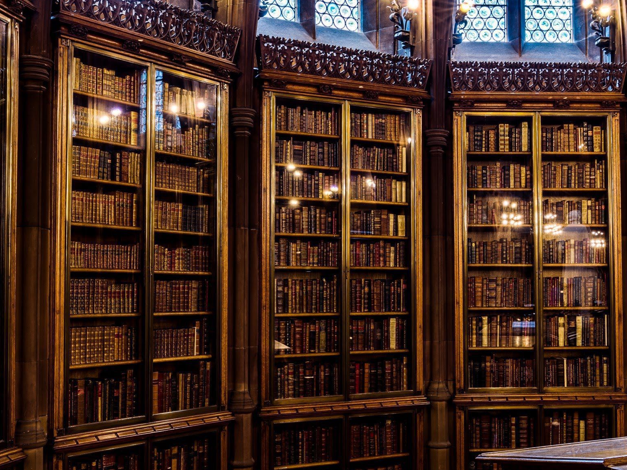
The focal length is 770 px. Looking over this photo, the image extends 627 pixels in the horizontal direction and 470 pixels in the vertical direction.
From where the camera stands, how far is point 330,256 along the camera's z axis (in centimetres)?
570

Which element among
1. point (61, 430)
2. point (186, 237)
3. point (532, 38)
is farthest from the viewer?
point (532, 38)

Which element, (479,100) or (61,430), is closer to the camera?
(61,430)

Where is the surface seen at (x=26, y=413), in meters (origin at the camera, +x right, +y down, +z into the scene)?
(-1.52, 0.96, 4.25)

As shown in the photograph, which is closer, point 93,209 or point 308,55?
point 93,209

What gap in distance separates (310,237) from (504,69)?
204 centimetres

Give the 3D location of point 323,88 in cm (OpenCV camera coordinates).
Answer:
(9, -106, 569)

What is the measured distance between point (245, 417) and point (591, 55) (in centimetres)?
417

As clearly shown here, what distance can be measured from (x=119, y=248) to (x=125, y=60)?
115 cm

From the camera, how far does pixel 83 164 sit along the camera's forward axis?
4660 mm

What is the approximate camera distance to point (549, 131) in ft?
20.2

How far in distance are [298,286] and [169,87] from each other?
1.62m

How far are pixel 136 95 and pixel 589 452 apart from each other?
346cm

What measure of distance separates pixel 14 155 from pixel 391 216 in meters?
2.73

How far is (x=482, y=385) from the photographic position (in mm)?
5987

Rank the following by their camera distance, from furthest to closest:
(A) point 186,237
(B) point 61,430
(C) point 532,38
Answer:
(C) point 532,38 → (A) point 186,237 → (B) point 61,430

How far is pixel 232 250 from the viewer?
5358 mm

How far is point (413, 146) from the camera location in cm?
594

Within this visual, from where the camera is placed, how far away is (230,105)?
5.42 metres

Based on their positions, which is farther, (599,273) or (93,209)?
(599,273)

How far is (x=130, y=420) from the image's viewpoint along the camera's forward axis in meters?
4.75

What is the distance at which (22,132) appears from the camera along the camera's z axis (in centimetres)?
440

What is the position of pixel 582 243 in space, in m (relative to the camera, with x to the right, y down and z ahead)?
(2.15, 0.07, 6.02)
